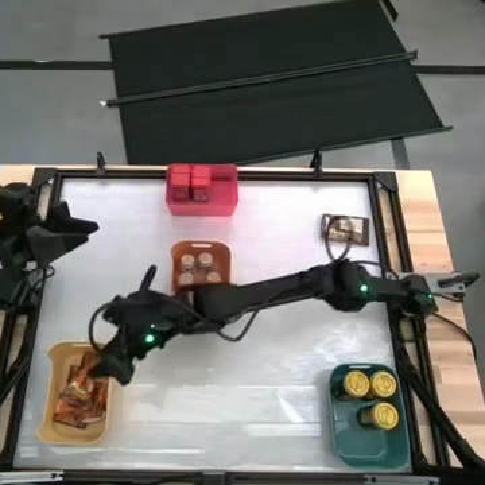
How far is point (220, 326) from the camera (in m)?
0.695
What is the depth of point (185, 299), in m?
0.695
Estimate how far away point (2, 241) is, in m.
0.553
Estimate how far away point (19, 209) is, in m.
0.611
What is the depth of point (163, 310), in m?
0.646
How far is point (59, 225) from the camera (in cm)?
66.0
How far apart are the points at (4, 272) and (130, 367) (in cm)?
24.7
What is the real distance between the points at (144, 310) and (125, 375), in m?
0.112
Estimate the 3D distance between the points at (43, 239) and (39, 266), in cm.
3.8
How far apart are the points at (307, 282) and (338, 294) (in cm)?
5.7
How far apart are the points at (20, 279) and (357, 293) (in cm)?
53.3
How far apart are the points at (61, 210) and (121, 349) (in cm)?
24.0
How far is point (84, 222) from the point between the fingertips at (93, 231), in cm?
2.9
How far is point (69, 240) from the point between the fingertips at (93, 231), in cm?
3.9
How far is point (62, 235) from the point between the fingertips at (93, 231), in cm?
4.5
